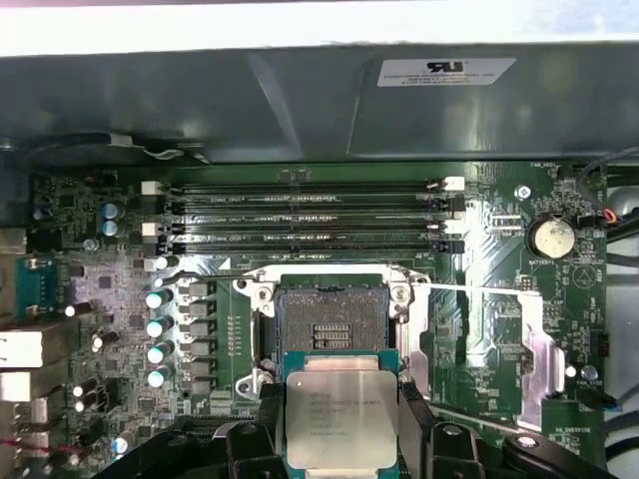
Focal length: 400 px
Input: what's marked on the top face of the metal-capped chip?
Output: it has several lines of small, faint printed text.
Input: How far off is point (94,261) from whoever took this picture? No need to be exact.
Output: 213 mm.
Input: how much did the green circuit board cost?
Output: i can't tell its price from a photo.
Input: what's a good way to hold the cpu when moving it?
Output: by its edges, without touching the contacts
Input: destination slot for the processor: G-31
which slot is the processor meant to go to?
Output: slot G-31
Input: What is the distance between the camera and the flat square silvery-tan cpu at pixel (340,426)? No need to be exact.
Output: 151 mm.
